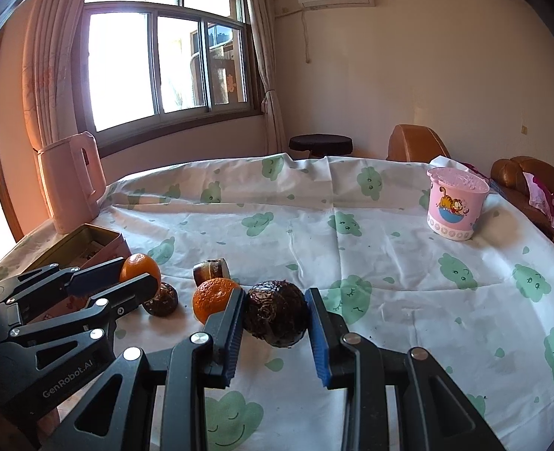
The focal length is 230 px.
- I need to know which of the spot at pixel (x=329, y=143) and the spot at pixel (x=139, y=143) is farther from the camera. Format: JSON
- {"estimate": "spot at pixel (x=329, y=143)"}
- Looking at this photo, what's the depth of the spot at pixel (x=290, y=406) in inches? Format: JSON
- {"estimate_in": 4.6}
- Depth reading at the spot at pixel (x=144, y=259) in inches? Format: JSON
- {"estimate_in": 5.9}
- Need the closer of the spot at pixel (x=120, y=177) and the spot at pixel (x=166, y=159) to the camera. Format: JSON
- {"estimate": "spot at pixel (x=120, y=177)"}
- What is the true 3D distance from the spot at pixel (x=290, y=406) to the spot at pixel (x=329, y=143) in inches? Format: JSON
- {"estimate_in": 78.0}
